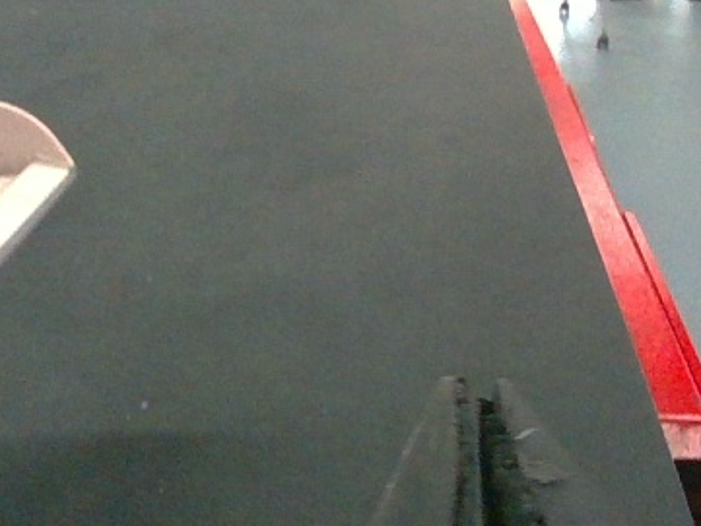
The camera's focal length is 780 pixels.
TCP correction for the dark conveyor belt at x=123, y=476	left: 15.0 cm and down: 23.2 cm
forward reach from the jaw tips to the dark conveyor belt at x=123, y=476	19.7 cm
